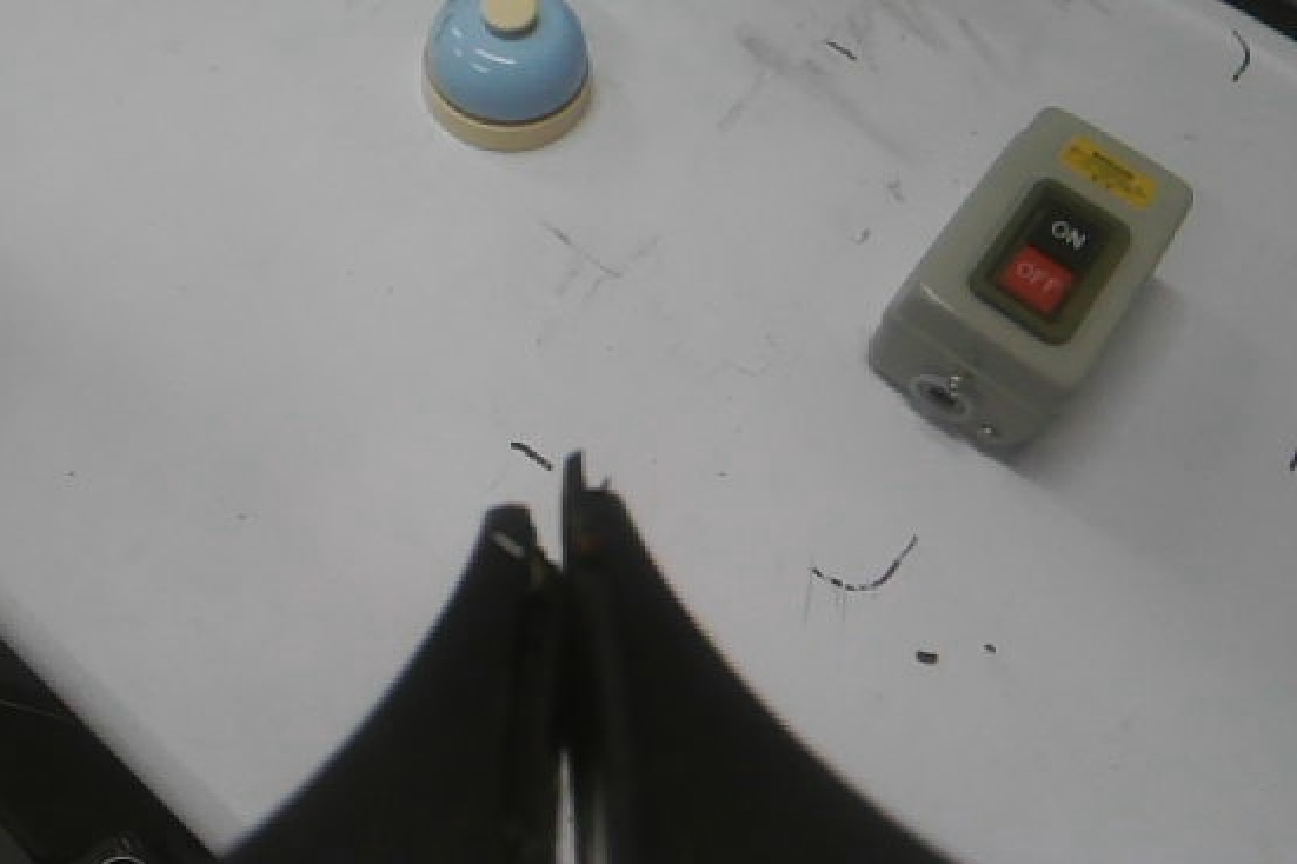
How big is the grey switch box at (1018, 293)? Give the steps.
True size ≈ 10.7 cm
Edge pixels: (934, 421), (1120, 142)
Size in the image = √((1120 − 934)² + (421 − 142)²) = 335 px
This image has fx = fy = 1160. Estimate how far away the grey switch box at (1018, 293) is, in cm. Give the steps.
Depth = focal length × true size ÷ size in the image = 1160 × 10.7 ÷ 335 = 37.1 cm
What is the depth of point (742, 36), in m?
0.46
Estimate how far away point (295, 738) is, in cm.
31.7
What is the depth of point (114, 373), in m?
0.37
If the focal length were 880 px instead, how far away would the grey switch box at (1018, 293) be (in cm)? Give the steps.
Depth = focal length × true size ÷ size in the image = 880 × 10.7 ÷ 335 = 28.1 cm
